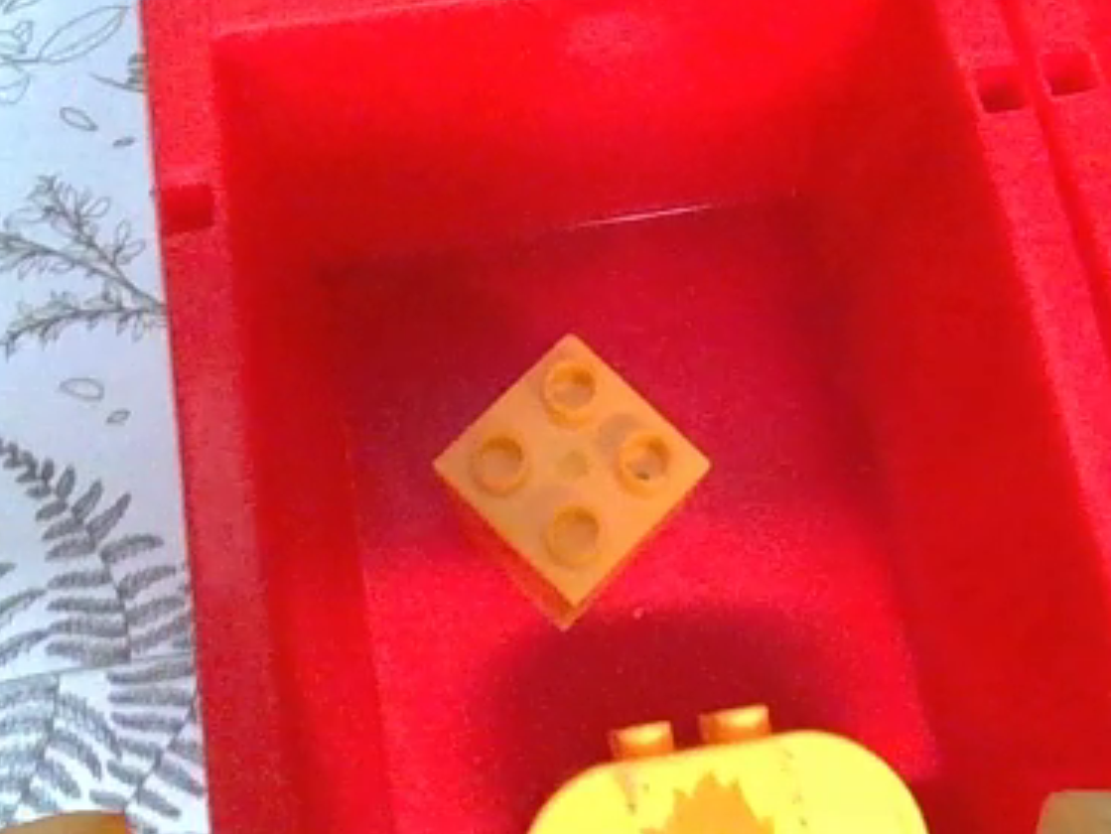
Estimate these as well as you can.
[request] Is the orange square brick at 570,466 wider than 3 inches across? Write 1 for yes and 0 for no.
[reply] 0
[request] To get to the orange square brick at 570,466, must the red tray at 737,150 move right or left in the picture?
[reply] Left
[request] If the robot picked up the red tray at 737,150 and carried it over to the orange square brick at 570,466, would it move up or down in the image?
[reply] Down
